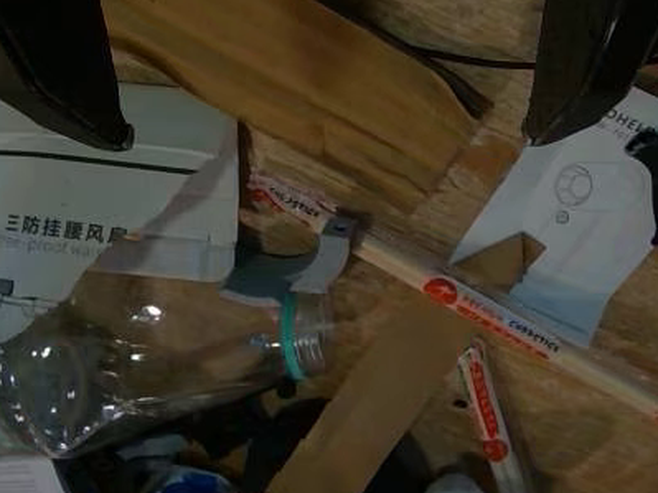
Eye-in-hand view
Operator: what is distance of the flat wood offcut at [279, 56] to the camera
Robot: The flat wood offcut at [279, 56] sits about 168 mm away.
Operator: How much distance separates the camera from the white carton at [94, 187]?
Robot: The depth is 185 mm.
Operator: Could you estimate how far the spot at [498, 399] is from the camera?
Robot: I'd estimate 250 mm.
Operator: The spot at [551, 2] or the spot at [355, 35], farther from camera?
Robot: That would be the spot at [355, 35].
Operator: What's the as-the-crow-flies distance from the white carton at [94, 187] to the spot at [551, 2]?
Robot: Somewhere around 134 mm.
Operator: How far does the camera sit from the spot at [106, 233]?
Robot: That's 184 mm.
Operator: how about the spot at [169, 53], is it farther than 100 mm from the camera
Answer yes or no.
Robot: Yes
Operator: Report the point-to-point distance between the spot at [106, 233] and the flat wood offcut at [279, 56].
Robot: I'd say 67 mm.
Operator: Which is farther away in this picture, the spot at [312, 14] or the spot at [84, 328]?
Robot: The spot at [84, 328].
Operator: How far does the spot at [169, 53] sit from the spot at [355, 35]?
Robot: Best guess: 49 mm.
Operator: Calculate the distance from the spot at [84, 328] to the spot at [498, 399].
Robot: Around 150 mm, point to point.
